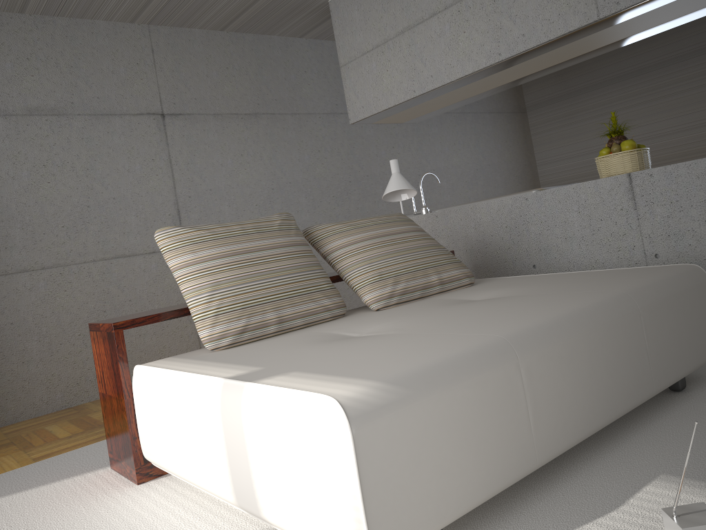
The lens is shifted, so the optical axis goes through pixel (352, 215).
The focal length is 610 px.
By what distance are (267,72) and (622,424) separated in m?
4.88

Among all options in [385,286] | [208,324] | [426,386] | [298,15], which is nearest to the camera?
[426,386]

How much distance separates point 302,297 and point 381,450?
147 cm

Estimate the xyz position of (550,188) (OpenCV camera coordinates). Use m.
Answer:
(1.42, -0.20, 4.39)

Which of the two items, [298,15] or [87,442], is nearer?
[87,442]

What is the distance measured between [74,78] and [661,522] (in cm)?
505

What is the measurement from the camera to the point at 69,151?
196 inches

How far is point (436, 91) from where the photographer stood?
489cm

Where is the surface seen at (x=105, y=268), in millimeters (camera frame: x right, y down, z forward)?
(-2039, 432, 5014)

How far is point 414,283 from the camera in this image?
3249 mm

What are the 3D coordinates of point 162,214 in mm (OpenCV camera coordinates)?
(-1679, -11, 5368)

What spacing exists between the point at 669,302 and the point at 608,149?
69.8 inches

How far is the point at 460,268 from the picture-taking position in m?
3.50

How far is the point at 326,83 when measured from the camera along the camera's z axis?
670cm

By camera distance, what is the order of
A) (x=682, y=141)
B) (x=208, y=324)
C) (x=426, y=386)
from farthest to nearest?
(x=682, y=141) → (x=208, y=324) → (x=426, y=386)

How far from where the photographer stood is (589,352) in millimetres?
2122

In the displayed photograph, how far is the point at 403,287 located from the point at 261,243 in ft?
2.55

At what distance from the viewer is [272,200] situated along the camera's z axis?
608 cm

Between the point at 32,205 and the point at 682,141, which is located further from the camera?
the point at 682,141

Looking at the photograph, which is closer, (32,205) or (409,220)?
(409,220)

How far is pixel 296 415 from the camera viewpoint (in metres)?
1.62

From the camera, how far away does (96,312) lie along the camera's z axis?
16.2 ft

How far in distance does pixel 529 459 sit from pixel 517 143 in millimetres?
7276
